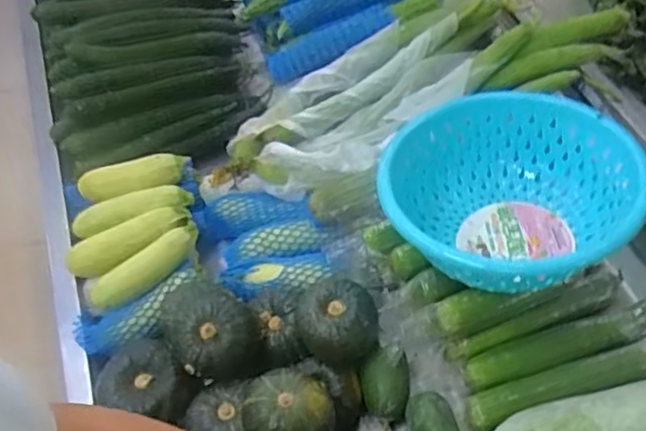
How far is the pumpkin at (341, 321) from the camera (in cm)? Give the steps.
Opposite edges: (336, 275), (336, 368)
Physical size ~ 11.7 cm
Apparent size = 368 - 275 = 93 px
Focal length ~ 630 px
Depth = focal length * physical size / apparent size = 630 * 11.7 / 93 = 79.3 cm
